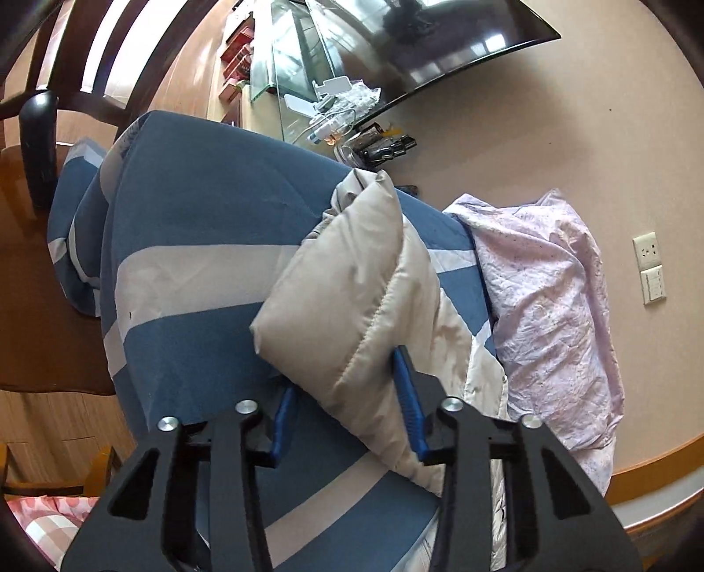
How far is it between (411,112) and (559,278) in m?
0.647

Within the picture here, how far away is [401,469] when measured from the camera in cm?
14.7

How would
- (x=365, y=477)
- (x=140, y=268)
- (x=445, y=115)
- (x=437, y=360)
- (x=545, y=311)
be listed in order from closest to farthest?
(x=140, y=268)
(x=365, y=477)
(x=437, y=360)
(x=545, y=311)
(x=445, y=115)

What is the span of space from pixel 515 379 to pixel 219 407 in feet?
1.681

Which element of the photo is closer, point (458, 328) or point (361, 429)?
point (361, 429)

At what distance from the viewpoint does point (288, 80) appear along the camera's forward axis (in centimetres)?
52.6

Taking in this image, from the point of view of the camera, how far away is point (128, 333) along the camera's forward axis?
0.228 feet

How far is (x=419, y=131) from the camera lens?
0.710 meters

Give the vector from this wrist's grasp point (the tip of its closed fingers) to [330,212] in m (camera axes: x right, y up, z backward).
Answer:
(-0.012, 0.078, -0.028)

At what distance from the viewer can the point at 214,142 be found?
4.24 inches

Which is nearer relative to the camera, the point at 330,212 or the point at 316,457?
the point at 316,457

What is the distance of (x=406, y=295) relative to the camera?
13.1cm

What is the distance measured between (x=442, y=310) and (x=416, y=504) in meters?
0.170

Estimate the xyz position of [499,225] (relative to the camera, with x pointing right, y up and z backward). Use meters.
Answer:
(0.272, 0.111, -0.436)

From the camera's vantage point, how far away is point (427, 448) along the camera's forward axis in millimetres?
64

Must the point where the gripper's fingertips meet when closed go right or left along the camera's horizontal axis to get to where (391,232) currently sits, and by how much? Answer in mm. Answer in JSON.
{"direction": "right", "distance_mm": 20}

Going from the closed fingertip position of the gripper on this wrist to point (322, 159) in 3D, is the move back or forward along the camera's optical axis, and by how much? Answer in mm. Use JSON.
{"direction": "forward", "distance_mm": 38}

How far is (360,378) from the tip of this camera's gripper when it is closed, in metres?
0.021

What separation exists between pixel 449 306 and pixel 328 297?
0.507 ft

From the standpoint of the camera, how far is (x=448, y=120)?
0.654 meters

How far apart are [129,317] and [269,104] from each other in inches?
26.09

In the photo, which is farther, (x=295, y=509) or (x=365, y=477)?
(x=365, y=477)

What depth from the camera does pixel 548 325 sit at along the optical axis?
1.310ft

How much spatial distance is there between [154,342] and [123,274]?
1.07 inches

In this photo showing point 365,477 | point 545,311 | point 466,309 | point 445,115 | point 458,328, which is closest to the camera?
point 365,477

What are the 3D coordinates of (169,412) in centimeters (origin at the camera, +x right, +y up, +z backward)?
(-6.6, -4.6, -7.4)

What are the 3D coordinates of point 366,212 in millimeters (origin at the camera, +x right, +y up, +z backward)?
(7, 35, -128)
